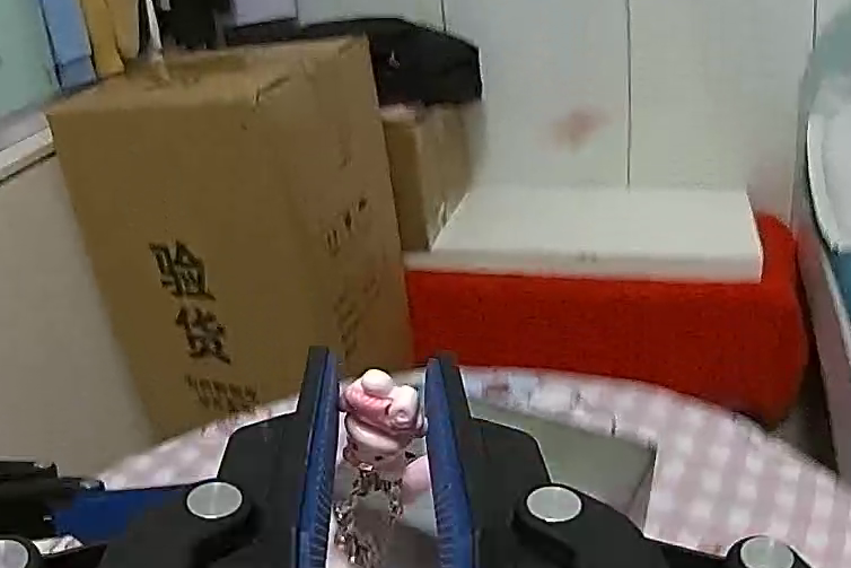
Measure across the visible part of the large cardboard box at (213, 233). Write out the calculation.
Physical span ≈ 52.1 cm
Endpoints: (93, 269), (388, 182)
Span in the image = √((388 - 93)² + (269 - 182)²) = 308 px
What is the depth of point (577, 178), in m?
1.484
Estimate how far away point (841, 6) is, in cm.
111.0
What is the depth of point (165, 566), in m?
0.066
